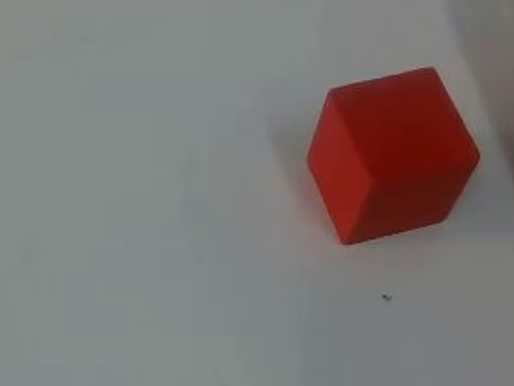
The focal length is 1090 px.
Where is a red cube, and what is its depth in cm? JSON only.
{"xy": [393, 156], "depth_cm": 43.6}
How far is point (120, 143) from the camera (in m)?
0.50
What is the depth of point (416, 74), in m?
0.46
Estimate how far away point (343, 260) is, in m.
0.47
